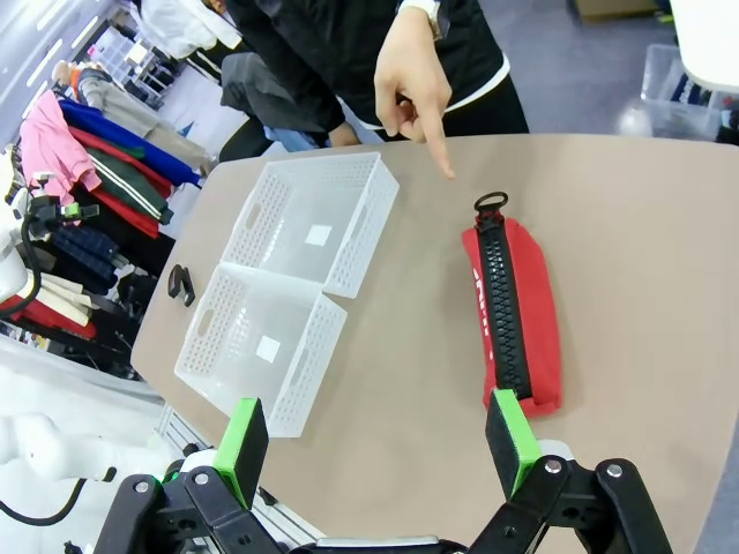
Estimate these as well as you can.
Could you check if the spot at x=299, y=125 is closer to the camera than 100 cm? no
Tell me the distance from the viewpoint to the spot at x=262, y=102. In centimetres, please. roughly 200.3 cm
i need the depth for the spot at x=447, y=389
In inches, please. roughly 18.3 in
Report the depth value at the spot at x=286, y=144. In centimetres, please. roughly 220.4 cm
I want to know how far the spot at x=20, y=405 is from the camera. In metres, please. roughly 1.355 m
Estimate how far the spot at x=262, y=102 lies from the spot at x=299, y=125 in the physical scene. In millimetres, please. roughly 244 mm
